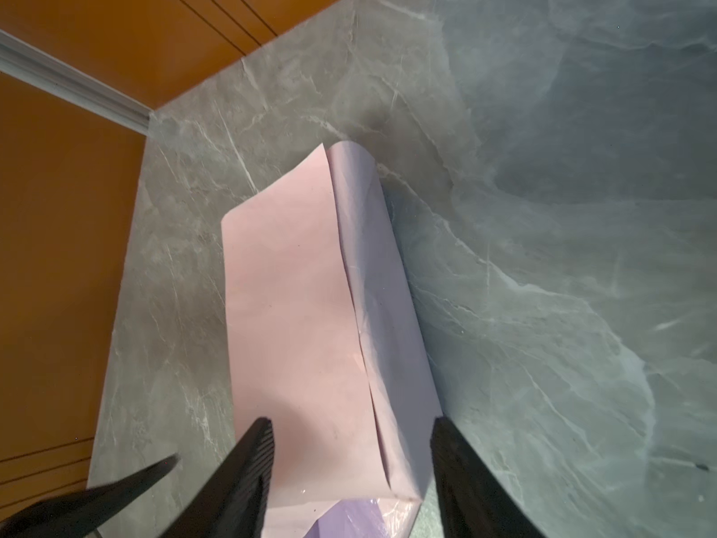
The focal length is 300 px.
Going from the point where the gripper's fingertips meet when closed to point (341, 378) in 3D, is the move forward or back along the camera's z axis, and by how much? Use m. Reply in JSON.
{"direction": "forward", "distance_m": 0.078}

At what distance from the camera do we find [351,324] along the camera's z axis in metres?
0.175

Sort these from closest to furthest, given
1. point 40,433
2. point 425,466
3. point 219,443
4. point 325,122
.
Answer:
point 425,466, point 325,122, point 219,443, point 40,433

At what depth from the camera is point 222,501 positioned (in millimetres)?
63

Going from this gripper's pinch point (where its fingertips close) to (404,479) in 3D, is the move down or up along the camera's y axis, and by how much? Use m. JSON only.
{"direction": "down", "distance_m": 0.047}

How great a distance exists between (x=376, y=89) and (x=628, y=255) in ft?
0.772

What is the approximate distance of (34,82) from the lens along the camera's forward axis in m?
0.499

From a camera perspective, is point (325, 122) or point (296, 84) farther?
point (296, 84)

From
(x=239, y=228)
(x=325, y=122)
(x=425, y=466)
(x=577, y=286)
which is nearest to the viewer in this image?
(x=425, y=466)

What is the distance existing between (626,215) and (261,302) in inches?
9.33

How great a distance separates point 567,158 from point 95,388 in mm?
799

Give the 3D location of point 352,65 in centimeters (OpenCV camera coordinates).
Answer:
(-0.6, -19.8, 30.8)

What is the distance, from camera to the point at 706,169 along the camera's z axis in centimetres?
16.2

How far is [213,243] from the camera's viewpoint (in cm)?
40.8

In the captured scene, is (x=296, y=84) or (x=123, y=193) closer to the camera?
(x=296, y=84)

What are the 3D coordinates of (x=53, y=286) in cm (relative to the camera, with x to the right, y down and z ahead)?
(-54.0, 2.9, 52.4)

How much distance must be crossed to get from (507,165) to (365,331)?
0.497 feet

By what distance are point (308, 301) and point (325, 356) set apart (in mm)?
34

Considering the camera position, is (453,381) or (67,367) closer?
(453,381)

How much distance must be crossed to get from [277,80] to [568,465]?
44.5 centimetres

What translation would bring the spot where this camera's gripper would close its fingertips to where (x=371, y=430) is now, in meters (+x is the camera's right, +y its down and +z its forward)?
(0.010, 0.030, 0.062)

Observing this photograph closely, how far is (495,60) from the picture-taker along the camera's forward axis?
0.751 feet

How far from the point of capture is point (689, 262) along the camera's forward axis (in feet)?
0.530

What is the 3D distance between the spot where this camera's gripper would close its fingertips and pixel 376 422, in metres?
0.069

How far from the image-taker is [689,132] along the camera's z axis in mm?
167

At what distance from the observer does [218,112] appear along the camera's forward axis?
1.473 ft

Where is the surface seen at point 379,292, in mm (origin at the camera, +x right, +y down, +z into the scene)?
(12, 13, 182)
